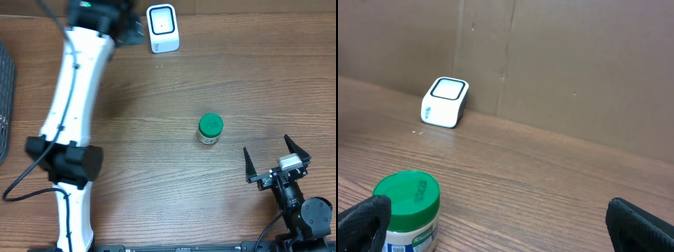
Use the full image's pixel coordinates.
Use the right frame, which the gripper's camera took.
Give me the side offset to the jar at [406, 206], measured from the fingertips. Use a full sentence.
Seen from the wrist camera, the jar at [406, 206] is offset from the fingertips by 89 mm to the left.
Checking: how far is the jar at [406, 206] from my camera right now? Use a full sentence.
From the viewpoint of this photo, the jar at [406, 206] is 216 mm away.
